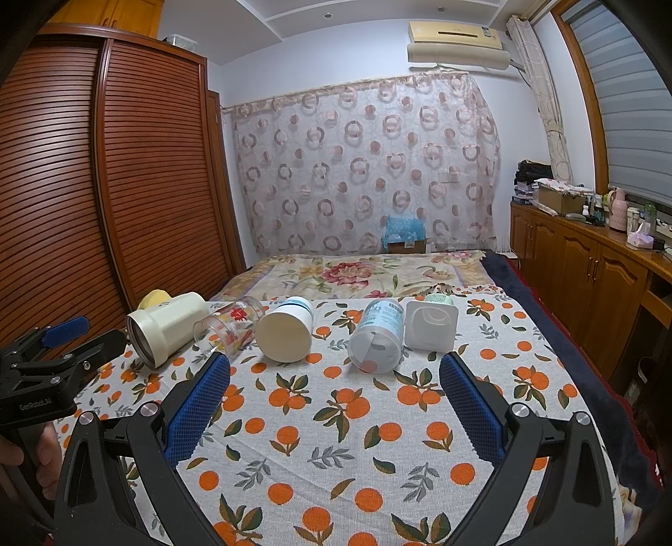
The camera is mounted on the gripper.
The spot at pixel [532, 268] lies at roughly 1.5 metres from the camera.
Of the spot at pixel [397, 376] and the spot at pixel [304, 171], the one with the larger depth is the spot at pixel [304, 171].
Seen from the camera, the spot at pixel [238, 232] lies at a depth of 2.4 metres.
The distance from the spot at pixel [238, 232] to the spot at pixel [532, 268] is 2.6 metres.
